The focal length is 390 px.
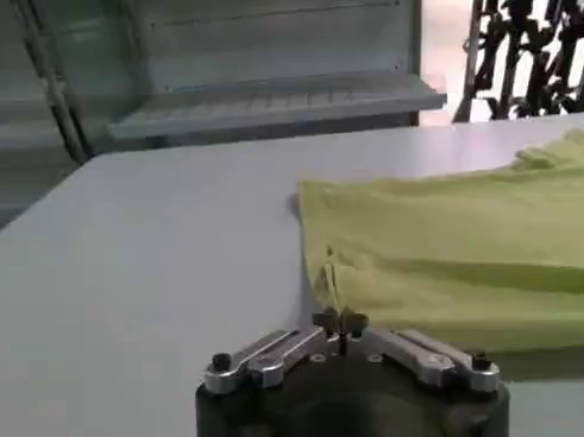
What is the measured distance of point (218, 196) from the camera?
471mm

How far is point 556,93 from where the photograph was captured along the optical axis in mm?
1128

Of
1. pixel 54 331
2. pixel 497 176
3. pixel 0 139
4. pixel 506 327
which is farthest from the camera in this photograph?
pixel 0 139

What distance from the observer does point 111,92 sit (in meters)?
1.124

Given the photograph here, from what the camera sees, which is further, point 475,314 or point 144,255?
point 144,255

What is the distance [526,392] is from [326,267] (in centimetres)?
14.8

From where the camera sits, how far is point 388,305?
0.864 ft

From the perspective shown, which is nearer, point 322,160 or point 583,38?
point 322,160

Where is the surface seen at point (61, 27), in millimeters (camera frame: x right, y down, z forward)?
(-523, -435, 925)

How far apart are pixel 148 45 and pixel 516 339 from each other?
1378 millimetres

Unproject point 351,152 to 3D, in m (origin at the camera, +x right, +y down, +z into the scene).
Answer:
(0.085, -0.093, 0.551)

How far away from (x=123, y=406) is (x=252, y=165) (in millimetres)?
369

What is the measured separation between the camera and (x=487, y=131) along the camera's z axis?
57.3 cm

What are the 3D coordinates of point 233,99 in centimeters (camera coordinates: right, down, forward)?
(-17.3, -36.0, 120.0)

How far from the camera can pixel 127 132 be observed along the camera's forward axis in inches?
42.21

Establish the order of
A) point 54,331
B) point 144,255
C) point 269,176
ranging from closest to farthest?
point 54,331 < point 144,255 < point 269,176

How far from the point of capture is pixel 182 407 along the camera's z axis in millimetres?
227

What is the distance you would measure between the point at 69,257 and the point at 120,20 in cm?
109.2

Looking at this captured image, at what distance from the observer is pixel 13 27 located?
1288mm

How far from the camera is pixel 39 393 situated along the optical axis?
0.249 metres

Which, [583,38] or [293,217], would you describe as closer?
[293,217]

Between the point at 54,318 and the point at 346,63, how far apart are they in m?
1.225

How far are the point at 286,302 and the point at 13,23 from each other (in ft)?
4.842
